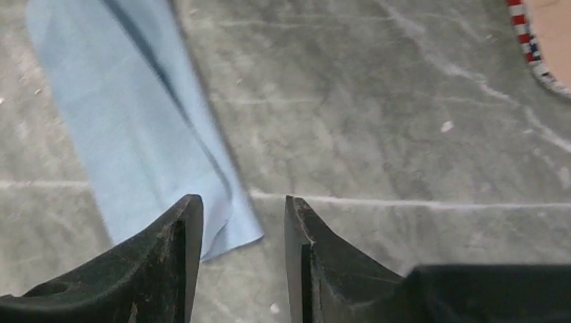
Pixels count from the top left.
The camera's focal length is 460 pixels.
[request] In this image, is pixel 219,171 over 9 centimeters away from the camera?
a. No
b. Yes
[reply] b.
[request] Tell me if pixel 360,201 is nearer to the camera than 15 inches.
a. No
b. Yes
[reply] b.
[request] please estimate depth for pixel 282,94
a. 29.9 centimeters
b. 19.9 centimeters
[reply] b.
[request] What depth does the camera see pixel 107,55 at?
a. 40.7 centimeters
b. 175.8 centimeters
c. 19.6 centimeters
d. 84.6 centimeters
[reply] c.
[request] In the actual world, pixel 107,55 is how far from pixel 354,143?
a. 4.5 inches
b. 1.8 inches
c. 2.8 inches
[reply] a.
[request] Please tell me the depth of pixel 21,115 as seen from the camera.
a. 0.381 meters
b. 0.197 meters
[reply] b.
